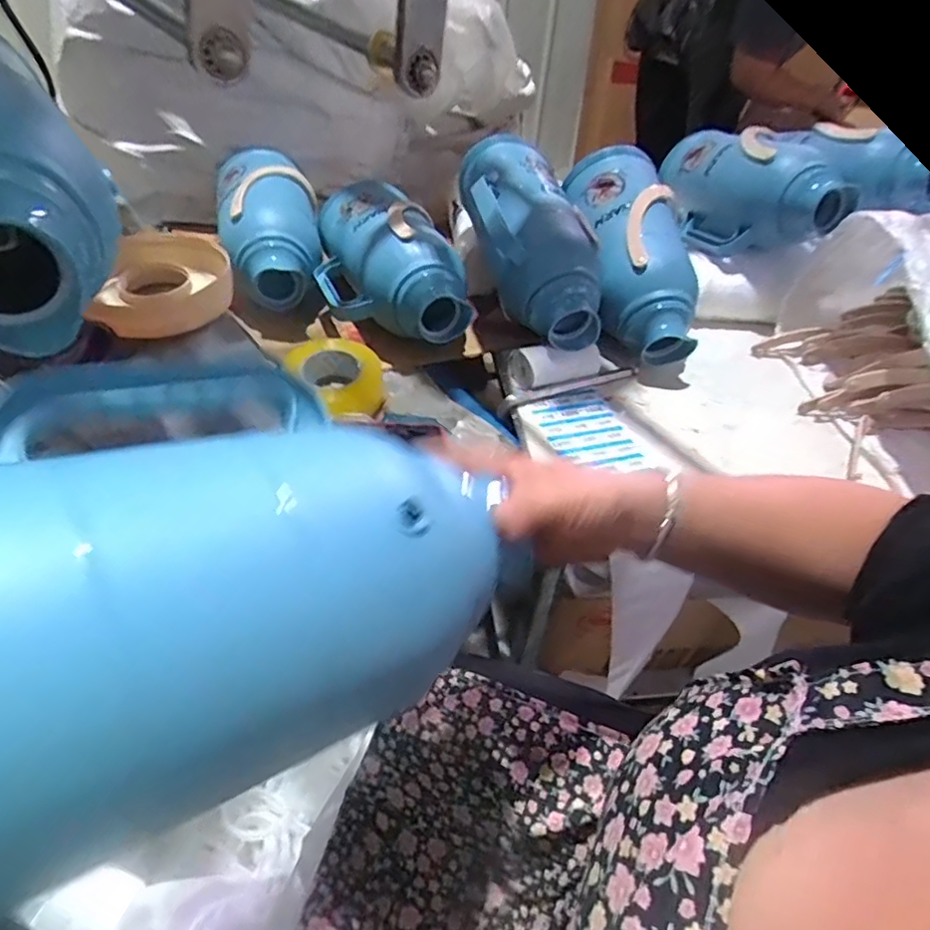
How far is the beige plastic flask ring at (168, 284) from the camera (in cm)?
66.2
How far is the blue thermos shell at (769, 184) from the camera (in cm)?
96.8
